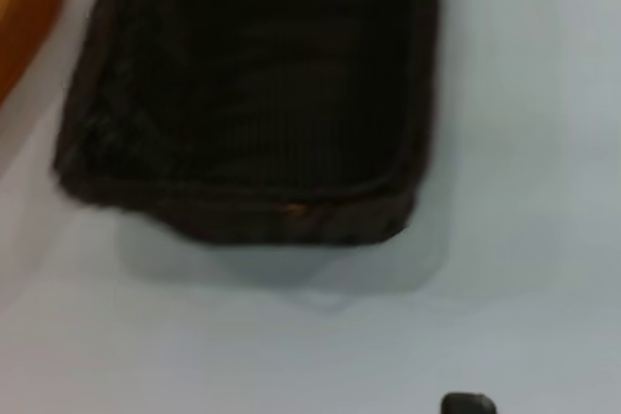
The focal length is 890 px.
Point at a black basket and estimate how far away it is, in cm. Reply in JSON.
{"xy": [266, 46], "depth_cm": 60.1}
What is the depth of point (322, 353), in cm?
49.3
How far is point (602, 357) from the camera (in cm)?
47.9
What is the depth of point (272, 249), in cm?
52.5
